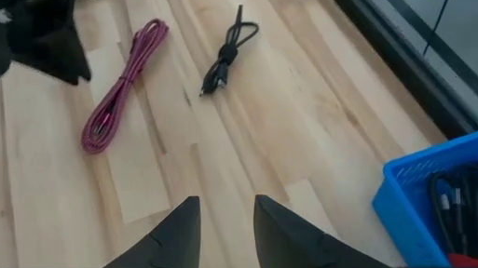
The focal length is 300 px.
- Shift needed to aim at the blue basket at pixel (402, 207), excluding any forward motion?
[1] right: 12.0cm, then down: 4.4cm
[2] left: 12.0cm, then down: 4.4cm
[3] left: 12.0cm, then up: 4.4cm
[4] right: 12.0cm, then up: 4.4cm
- [1] right: 12.0cm, then down: 4.4cm
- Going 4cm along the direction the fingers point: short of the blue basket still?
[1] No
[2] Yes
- [2] Yes
